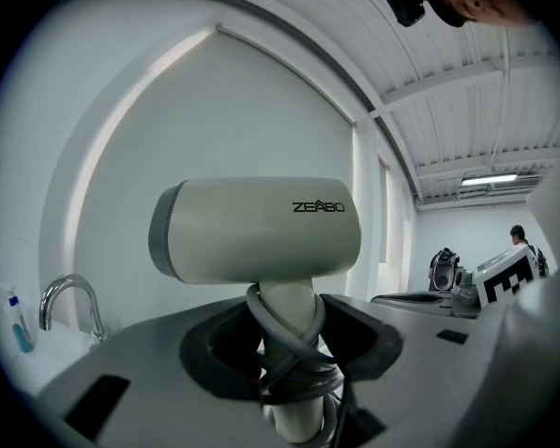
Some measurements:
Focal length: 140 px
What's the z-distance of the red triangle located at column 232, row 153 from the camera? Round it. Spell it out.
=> No red triangle visible.
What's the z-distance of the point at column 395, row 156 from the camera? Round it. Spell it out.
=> Sixty-four inches.
